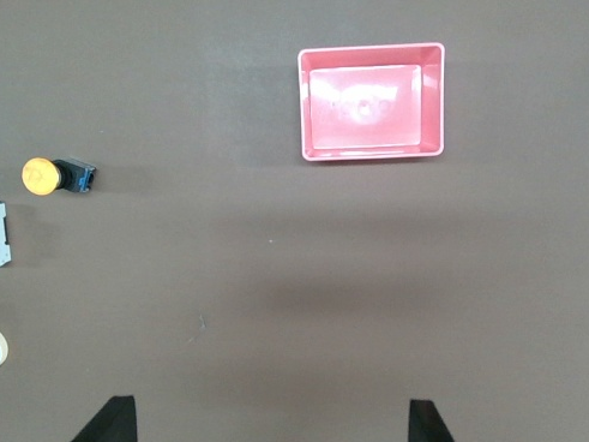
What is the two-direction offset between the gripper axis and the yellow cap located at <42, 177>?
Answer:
Left by 10.3in; up by 3.5in.
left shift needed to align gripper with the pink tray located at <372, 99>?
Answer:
No.
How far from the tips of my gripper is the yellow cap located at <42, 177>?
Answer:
16.9in.
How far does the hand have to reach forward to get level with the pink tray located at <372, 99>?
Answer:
15.1in.
